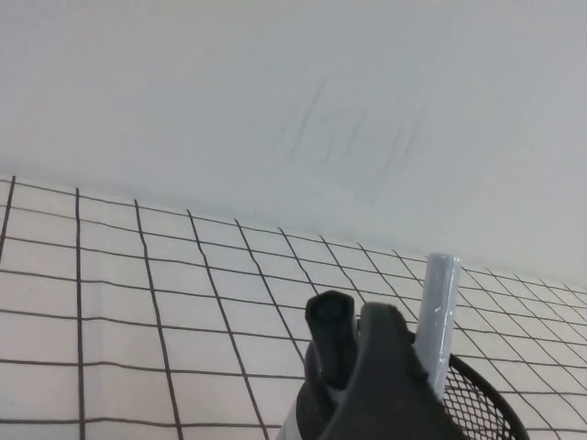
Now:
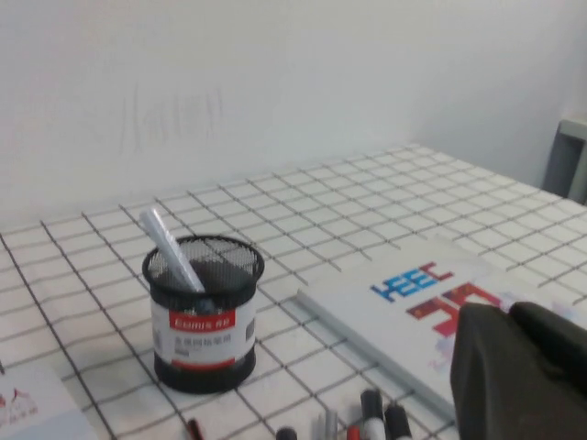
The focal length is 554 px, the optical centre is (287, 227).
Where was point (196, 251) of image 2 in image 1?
hidden
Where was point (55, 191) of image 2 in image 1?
[168, 171]
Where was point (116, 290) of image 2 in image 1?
[196, 345]
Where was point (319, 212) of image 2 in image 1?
[493, 341]
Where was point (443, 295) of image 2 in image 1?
out of view
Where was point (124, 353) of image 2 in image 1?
out of view
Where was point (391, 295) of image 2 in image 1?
out of view
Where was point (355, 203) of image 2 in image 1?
[542, 349]
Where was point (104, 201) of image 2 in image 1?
[219, 207]
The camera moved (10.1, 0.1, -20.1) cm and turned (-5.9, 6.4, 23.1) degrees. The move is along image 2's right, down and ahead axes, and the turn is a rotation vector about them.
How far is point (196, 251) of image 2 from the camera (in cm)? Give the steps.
In image 1: hidden, so can't triangulate
Estimated depth: about 45.5 cm
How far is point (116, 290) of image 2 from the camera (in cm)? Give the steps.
In image 1: (196, 345)
Lens distortion: small
Without the rotation = (196, 345) rotated by (5.9, -6.4, -23.1) degrees = (178, 328)
Shift in x = 178 - 116 = 62 px
Pixels from centre = 178 - 287 = -109 px
Depth = (focal length * move right - pixels from centre * move ahead) / shift = (554 * 10.1 - (-109) * (-20.1)) / 62 = (5595.4 - 2190.9) / 62 = 3404.5 / 62 = 54.9 cm
